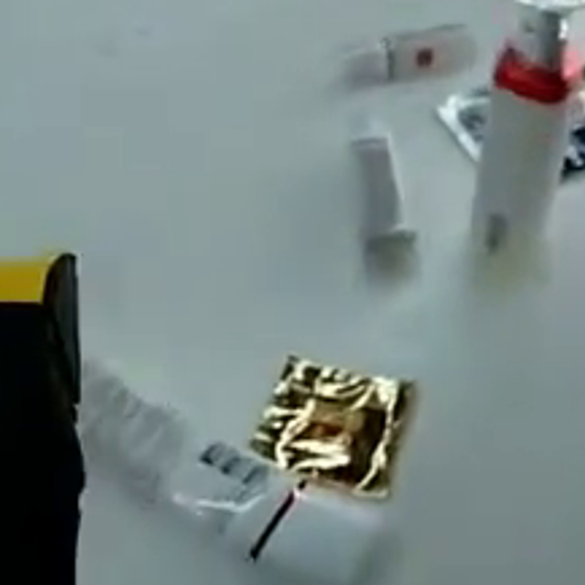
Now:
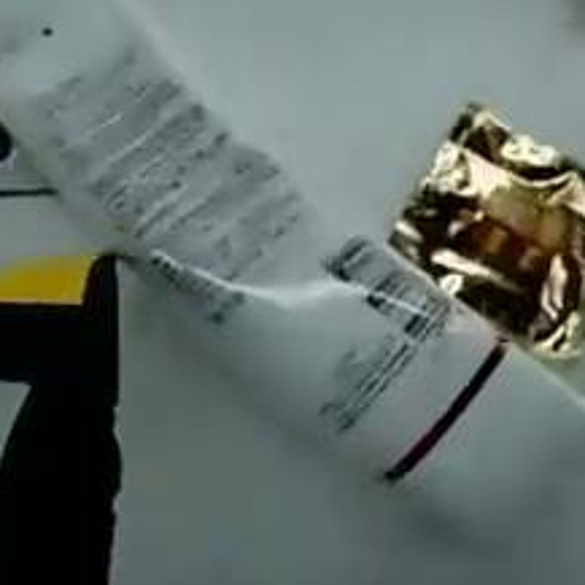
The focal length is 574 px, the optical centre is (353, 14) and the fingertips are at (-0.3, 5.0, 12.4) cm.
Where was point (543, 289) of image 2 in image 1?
[353, 457]
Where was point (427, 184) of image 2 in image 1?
[270, 410]
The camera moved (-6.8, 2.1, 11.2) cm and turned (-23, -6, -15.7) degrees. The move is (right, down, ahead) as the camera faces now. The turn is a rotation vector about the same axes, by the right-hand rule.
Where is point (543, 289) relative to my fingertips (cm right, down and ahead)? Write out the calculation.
Same point in image 1: (353, 457)
Lens distortion: too large to triangulate
Depth ≈ 13.7 cm
Right of the camera ≈ 5.2 cm
Down from the camera ≈ 7.5 cm
From the fingertips = (right, down, depth) − fingertips = (5.2, 7.5, 13.7) − (-0.3, 5.0, 12.4) = (5.5, 2.5, 1.3) cm
Between the fingers? no
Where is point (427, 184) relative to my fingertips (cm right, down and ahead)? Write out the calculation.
Same point in image 1: (270, 410)
Lens distortion: too large to triangulate
Depth ≈ 15.5 cm
Right of the camera ≈ 2.1 cm
Down from the camera ≈ 4.8 cm
From the fingertips = (right, down, depth) − fingertips = (2.1, 4.8, 15.5) − (-0.3, 5.0, 12.4) = (2.4, -0.2, 3.1) cm
Between the fingers? no
